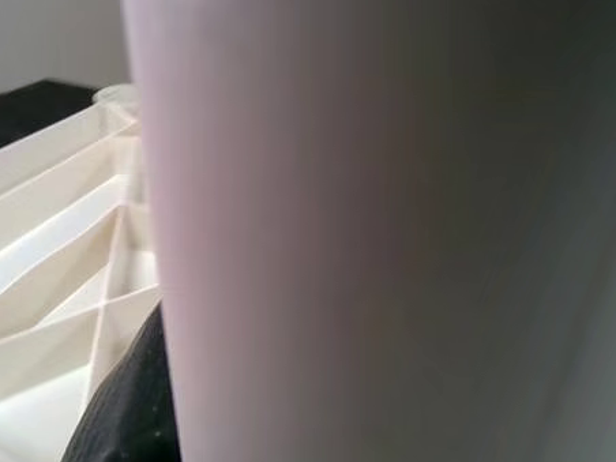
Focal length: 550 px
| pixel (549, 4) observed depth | 4.1 cm |
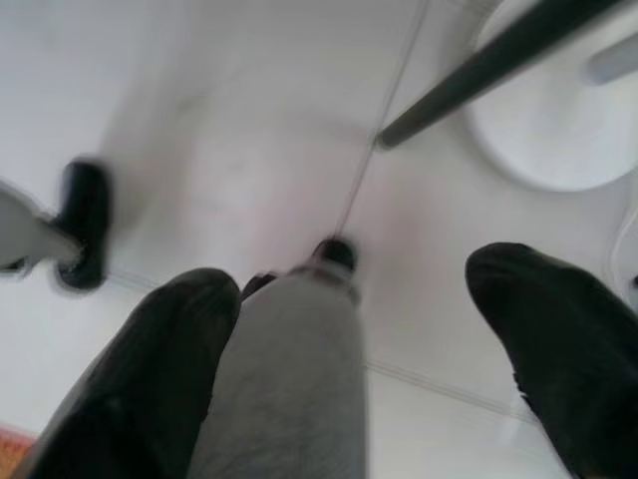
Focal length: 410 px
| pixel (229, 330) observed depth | 9.3 cm |
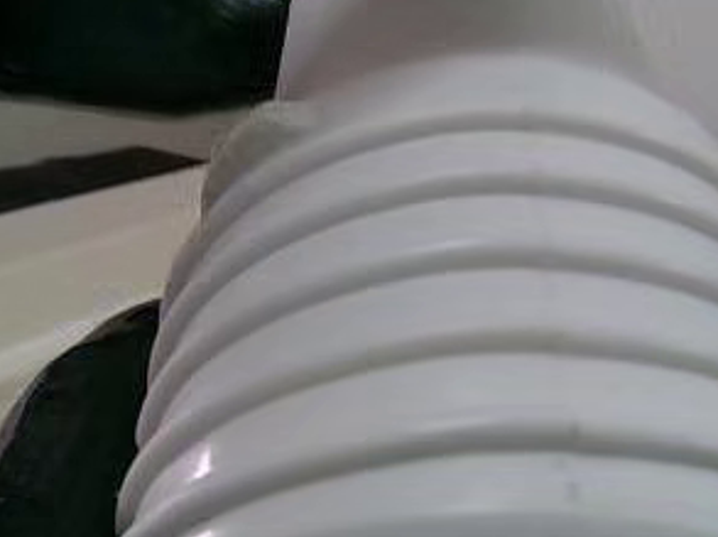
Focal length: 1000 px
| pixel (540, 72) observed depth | 6.6 cm |
